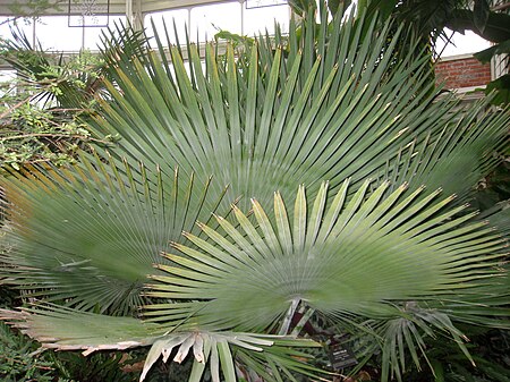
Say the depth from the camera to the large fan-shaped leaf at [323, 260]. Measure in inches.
Approximately 123.6 in.
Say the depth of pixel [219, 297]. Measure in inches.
Approximately 124.4 in.
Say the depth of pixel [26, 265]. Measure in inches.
Approximately 139.8 in.
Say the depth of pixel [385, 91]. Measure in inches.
Approximately 144.4 in.
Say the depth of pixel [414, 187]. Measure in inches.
Approximately 139.1 in.
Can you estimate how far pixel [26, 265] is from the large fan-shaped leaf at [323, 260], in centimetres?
Approximately 127.9 cm.
